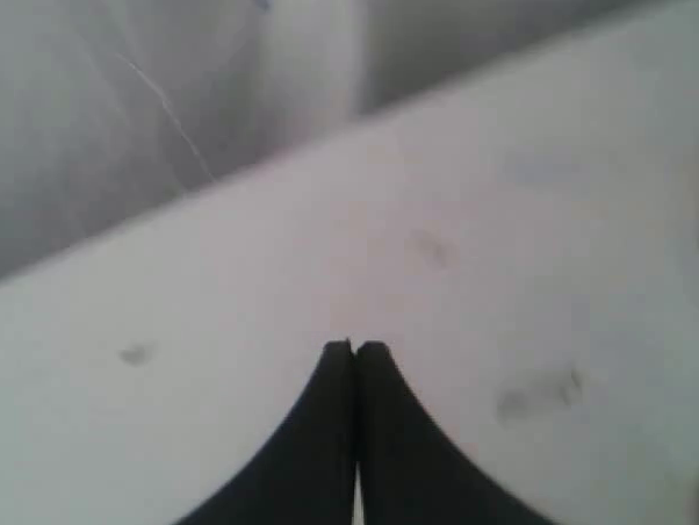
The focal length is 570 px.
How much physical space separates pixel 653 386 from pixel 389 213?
229mm

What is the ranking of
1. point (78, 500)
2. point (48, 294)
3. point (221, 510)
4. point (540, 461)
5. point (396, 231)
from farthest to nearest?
point (48, 294), point (396, 231), point (78, 500), point (540, 461), point (221, 510)

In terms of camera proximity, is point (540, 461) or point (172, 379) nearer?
point (540, 461)

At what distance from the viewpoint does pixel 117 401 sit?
0.409 metres

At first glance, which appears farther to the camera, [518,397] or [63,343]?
[63,343]

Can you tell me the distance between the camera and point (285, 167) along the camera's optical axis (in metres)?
0.559

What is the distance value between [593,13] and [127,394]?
60.5 centimetres

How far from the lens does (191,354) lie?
41.9cm

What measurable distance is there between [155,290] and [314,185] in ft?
0.546

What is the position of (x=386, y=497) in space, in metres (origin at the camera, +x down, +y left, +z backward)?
(0.027, -0.004, -0.068)

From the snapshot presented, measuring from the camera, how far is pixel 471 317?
0.369m

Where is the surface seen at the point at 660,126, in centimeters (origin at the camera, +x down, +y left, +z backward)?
(-10.7, -24.2, -44.7)

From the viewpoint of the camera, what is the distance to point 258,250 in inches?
18.94

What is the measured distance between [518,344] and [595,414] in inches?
2.27

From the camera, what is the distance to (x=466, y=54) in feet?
2.249

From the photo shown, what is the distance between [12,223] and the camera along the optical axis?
0.640 meters

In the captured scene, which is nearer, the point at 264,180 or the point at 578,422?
the point at 578,422

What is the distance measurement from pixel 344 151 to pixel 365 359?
18.07 inches

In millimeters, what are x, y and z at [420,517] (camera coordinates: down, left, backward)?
(27, -8, -63)

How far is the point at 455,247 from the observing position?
16.42 inches

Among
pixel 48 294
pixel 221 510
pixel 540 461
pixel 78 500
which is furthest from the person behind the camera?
pixel 48 294

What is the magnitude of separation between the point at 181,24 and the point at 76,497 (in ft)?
1.437

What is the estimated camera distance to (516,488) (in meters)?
0.290
